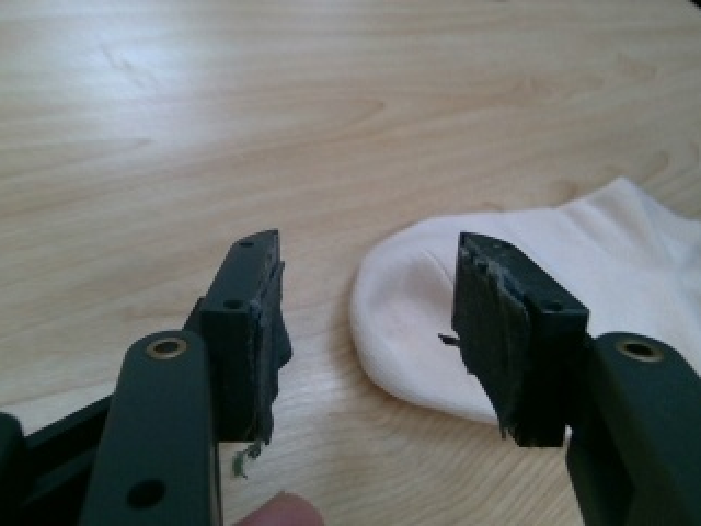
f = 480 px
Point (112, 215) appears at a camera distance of 13 centimetres.
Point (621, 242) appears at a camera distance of 20 centimetres.
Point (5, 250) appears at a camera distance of 11 centimetres.
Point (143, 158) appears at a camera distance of 14 centimetres.
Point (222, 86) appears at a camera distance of 17 centimetres.
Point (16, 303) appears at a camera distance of 11 centimetres.
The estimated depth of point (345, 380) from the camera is 13 centimetres.
